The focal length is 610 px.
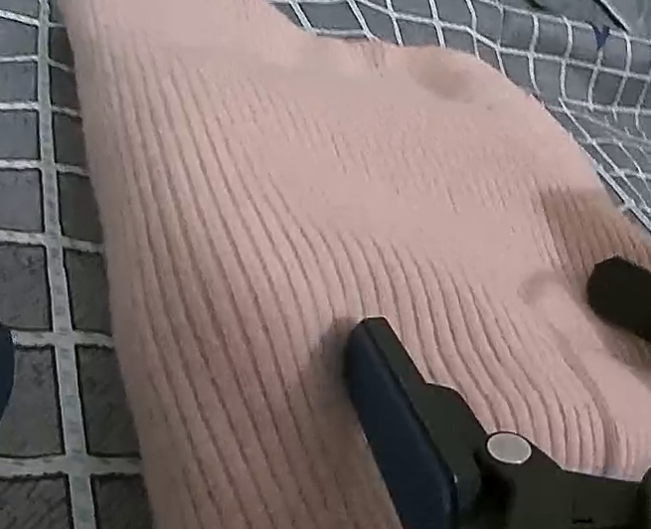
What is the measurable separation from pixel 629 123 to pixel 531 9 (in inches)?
6.50

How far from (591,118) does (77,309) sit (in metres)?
0.50

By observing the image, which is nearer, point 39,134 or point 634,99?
point 39,134

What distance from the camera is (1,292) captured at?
157 mm

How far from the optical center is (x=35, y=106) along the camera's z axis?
22.2cm

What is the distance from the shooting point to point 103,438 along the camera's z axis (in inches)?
5.62

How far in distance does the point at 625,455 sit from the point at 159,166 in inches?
5.55

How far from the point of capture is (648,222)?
1.301ft

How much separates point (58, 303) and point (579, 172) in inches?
7.79

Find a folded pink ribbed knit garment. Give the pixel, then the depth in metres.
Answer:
(289,235), 0.140 metres

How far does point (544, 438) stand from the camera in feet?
0.43

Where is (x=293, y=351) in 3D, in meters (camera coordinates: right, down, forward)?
(-0.006, 0.017, 0.122)

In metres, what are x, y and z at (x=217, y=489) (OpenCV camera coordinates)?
(-0.018, 0.043, 0.109)

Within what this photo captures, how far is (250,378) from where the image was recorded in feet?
0.39

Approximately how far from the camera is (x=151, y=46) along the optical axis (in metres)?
0.19

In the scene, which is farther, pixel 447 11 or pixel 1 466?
pixel 447 11

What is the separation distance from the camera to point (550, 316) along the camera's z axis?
0.17 metres

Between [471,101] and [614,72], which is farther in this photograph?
[614,72]
